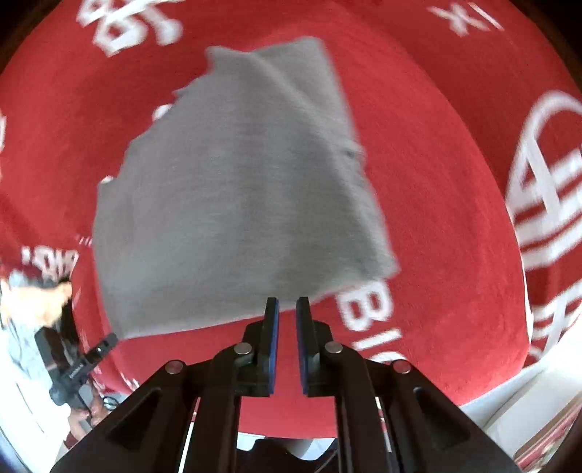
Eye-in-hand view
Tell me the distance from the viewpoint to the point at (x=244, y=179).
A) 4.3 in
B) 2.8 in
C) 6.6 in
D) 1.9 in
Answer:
C) 6.6 in
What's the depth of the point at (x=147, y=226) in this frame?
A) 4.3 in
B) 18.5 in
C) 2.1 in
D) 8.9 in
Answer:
D) 8.9 in
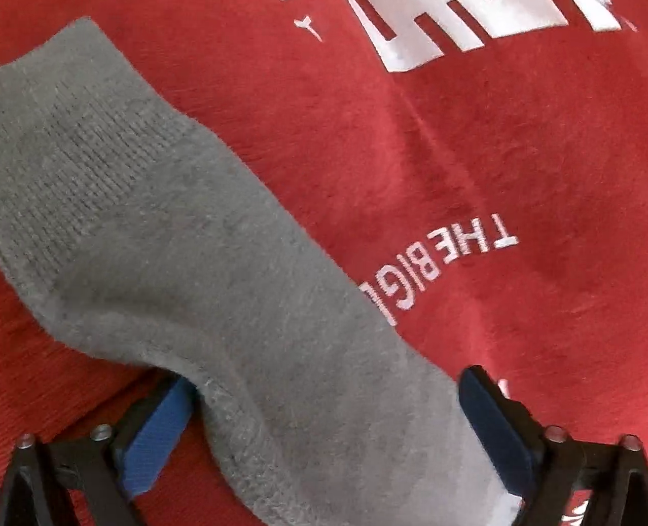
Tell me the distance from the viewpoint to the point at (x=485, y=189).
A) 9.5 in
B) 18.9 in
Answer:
A) 9.5 in
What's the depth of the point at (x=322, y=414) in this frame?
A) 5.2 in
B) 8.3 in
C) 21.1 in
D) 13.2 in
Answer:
A) 5.2 in
